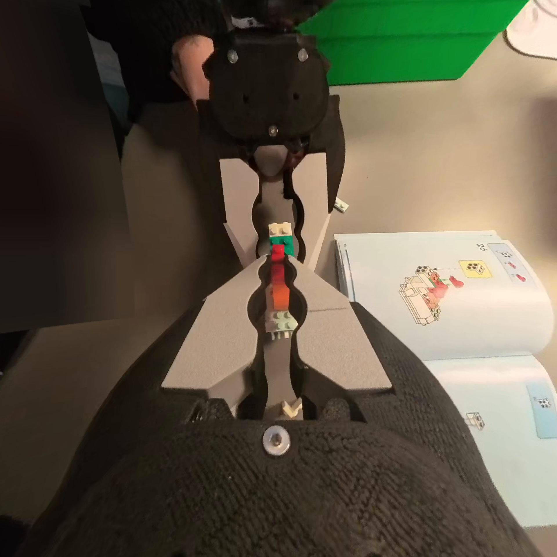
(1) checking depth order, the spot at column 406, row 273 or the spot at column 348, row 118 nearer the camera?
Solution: spot at column 406, row 273
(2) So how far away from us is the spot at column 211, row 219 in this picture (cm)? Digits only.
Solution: 23.9
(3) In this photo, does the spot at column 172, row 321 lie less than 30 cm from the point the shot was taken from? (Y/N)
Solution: Y
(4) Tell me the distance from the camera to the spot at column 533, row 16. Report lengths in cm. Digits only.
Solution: 32.0
